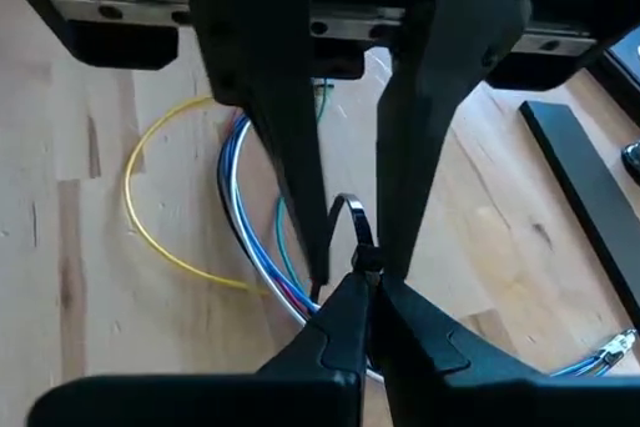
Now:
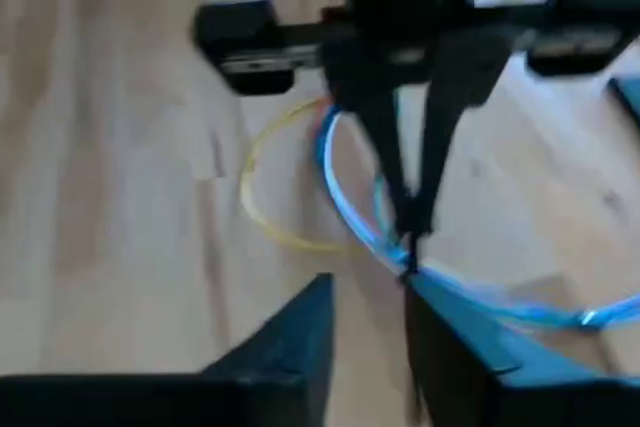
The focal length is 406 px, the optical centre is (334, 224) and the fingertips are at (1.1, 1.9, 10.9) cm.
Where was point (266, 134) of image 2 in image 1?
[156, 127]
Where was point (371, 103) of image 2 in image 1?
[274, 88]
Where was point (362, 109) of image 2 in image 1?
[257, 97]
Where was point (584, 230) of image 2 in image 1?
[514, 258]
